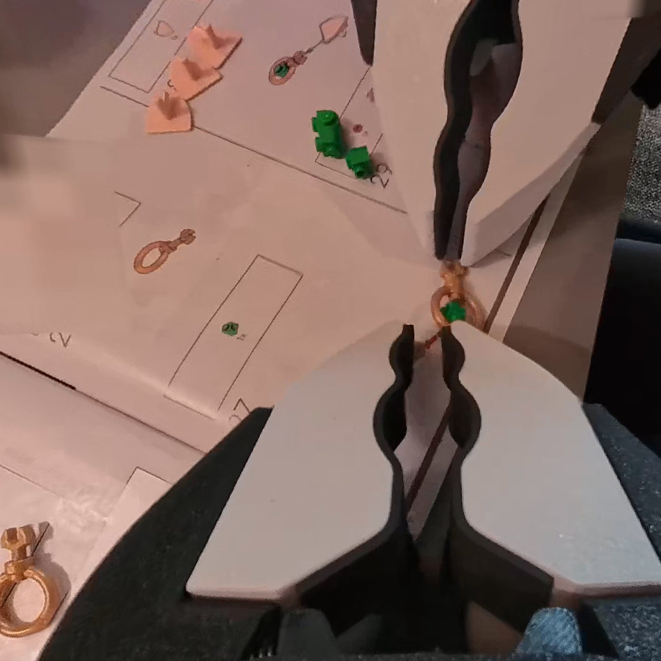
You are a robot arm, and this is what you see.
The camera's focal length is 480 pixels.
How far does the camera sit from point (147, 64)?
Answer:
Maybe 0.206 m.
How far back from the lens is point (248, 518)?
Answer:
The camera is 0.076 m from point (248, 518).
I'd like the distance from the camera to point (353, 154).
Answer:
The camera is 0.172 m from point (353, 154).
Estimate the distance between the camera and point (284, 216).
Answer:
0.176 m from the camera.
Need the closer of point (411, 208) and point (343, 381) to the camera.
Answer:
The nearer one is point (343, 381).
